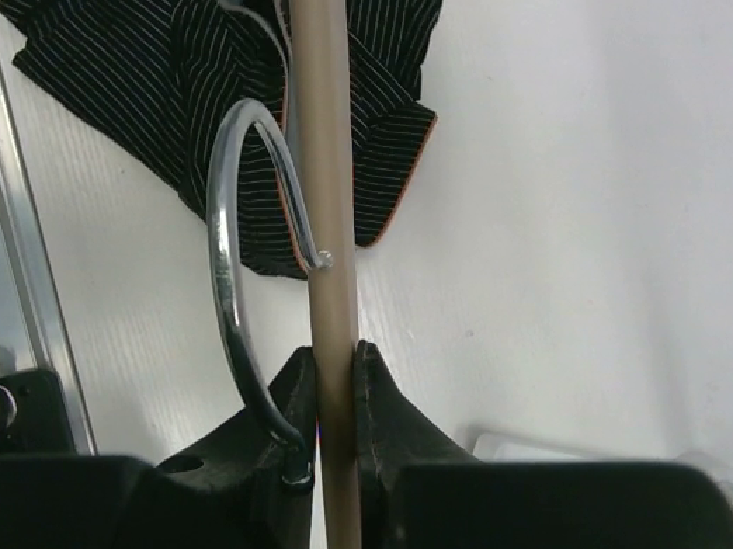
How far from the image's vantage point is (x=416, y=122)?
1.065 ft

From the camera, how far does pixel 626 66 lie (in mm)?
381

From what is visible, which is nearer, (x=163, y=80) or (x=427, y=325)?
(x=163, y=80)

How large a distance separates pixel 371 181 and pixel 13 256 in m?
0.208

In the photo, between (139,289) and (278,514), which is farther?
(139,289)

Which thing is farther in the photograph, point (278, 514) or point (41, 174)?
point (41, 174)

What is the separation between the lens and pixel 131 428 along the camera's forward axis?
0.322 m

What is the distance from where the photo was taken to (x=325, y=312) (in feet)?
0.427

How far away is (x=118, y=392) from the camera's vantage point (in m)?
0.320

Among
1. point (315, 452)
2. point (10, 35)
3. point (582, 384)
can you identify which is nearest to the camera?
point (315, 452)

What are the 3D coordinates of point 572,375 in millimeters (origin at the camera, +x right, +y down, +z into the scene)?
(140, 69, 379)

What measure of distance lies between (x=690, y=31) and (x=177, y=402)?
16.66 inches

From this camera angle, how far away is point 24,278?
30.9cm

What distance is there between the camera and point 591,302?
38.0cm

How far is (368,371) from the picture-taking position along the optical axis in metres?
0.119

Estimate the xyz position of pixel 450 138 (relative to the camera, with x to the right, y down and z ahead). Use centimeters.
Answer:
(5.3, -8.7, 35.7)

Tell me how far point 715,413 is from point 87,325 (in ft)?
1.415

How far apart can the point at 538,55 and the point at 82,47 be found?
0.911 ft

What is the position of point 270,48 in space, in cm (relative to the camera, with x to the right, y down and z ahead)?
(-5.3, -12.4, 30.6)

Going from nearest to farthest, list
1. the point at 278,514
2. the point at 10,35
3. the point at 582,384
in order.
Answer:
the point at 278,514 → the point at 10,35 → the point at 582,384

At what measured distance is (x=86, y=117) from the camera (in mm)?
305

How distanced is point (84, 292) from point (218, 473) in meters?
0.287

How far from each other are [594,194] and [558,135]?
0.047m
